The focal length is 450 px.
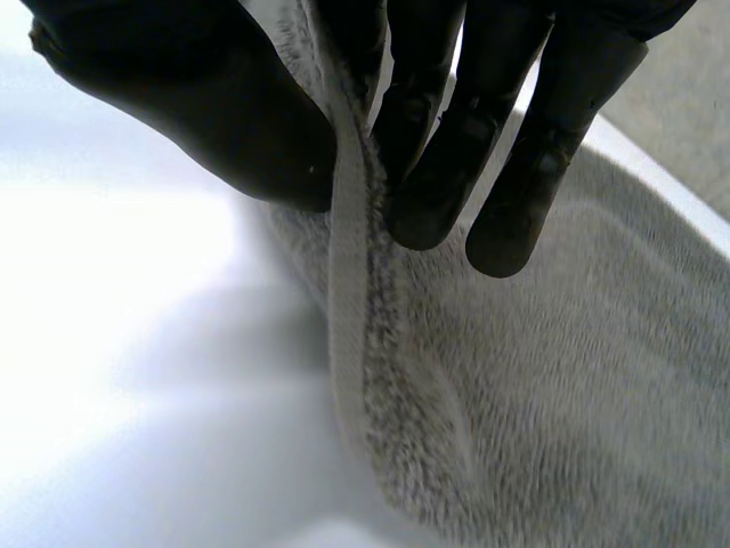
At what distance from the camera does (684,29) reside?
56.9 centimetres

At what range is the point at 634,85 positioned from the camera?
619mm

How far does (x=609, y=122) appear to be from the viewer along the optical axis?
25.43 inches

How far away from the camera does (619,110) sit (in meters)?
0.638

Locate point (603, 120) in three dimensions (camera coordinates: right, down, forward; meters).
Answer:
(0.352, -0.217, 0.645)

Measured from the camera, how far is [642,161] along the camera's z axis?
1.876 ft

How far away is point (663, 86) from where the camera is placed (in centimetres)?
59.2

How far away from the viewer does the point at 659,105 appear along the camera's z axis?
595 millimetres

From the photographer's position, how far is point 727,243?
18.91 inches

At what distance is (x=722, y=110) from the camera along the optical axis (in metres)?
0.541
